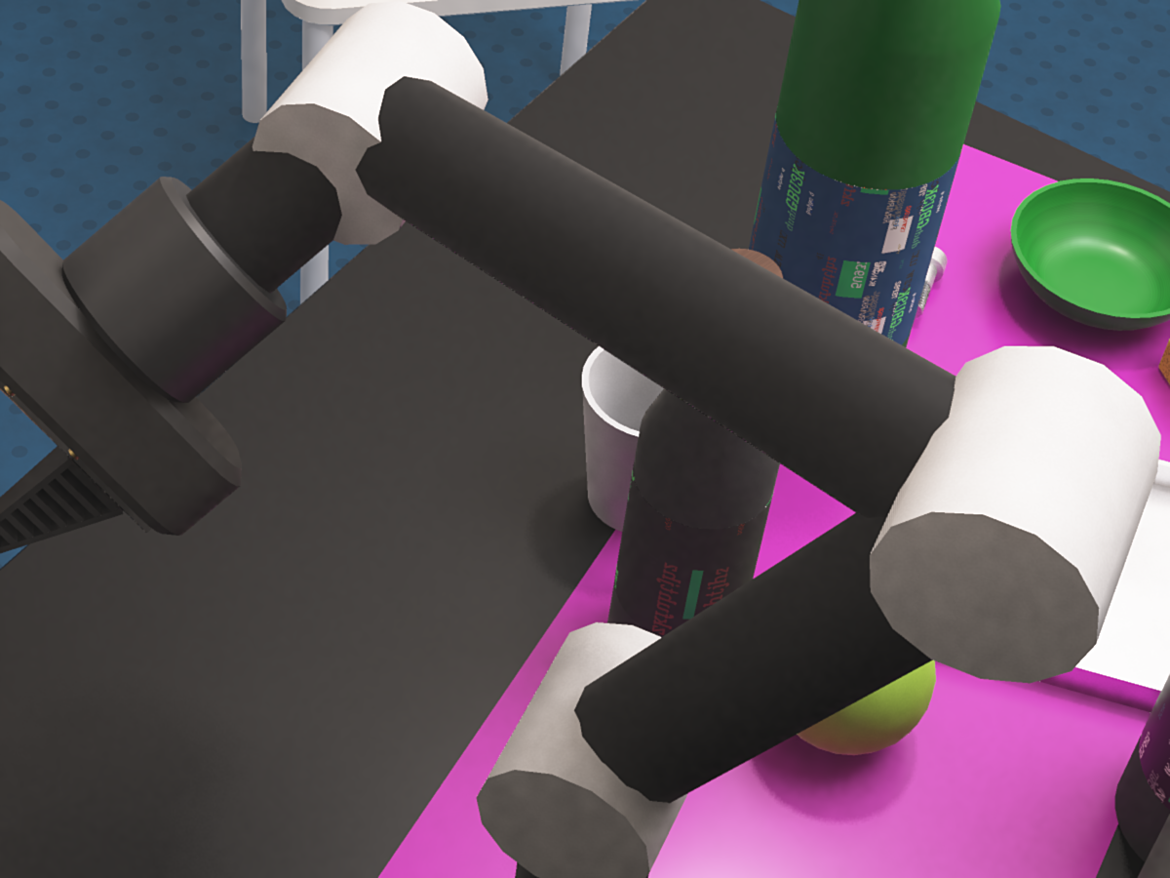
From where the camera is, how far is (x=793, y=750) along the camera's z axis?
3.371ft

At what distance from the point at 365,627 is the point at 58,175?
166.1cm

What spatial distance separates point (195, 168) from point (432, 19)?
1.809 metres

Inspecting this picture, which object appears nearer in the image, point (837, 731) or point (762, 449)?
point (762, 449)

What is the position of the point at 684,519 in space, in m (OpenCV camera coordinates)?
(0.041, 0.033, 0.956)

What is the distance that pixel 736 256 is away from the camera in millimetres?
722

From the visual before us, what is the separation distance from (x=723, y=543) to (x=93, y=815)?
28.7 centimetres

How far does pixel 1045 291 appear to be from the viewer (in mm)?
1204

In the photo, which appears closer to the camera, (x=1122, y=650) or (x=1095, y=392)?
(x=1095, y=392)

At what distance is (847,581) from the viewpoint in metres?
0.656

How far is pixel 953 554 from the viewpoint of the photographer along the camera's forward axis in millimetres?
607

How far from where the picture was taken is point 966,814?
1014mm

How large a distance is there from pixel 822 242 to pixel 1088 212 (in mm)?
252

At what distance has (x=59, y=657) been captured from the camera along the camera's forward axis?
102.4 cm

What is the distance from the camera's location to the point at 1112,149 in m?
2.802

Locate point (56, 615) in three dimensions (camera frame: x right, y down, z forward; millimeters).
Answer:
(-237, 79, 1040)

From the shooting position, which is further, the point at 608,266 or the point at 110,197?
the point at 110,197
